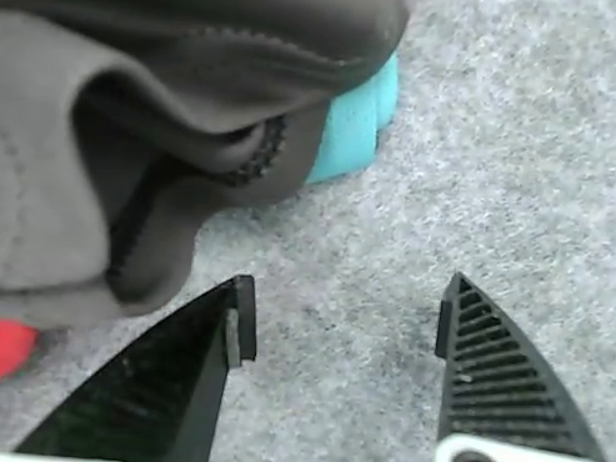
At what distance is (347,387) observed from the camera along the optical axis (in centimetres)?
14.9

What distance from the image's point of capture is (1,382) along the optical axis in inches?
5.42

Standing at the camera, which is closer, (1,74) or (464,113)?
(1,74)

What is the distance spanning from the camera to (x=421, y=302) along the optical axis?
148mm

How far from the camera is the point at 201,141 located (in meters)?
0.094

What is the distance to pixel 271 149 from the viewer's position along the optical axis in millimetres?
102

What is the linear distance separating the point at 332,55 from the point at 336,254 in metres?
0.065

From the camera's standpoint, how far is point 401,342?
0.149 m

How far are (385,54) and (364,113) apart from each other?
0.020 metres

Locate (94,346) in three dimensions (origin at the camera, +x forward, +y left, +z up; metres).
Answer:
(0.139, 0.052, -0.028)

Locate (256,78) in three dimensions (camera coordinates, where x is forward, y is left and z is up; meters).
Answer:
(0.094, 0.009, 0.026)

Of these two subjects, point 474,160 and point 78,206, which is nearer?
point 78,206

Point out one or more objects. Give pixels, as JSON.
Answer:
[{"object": "dark grey shirt", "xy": [79, 94]}]

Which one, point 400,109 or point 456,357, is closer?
point 456,357

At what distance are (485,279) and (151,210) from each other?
87 millimetres

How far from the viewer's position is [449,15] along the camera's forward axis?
135 mm

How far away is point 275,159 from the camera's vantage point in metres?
0.103
